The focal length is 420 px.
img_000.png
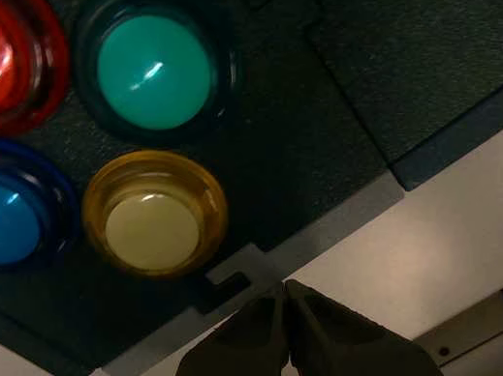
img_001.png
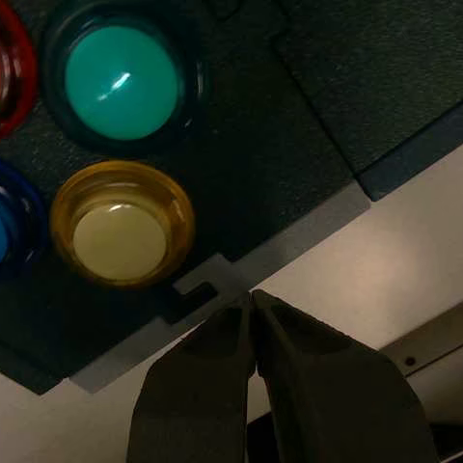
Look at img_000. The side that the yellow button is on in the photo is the left.
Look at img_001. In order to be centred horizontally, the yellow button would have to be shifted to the right.
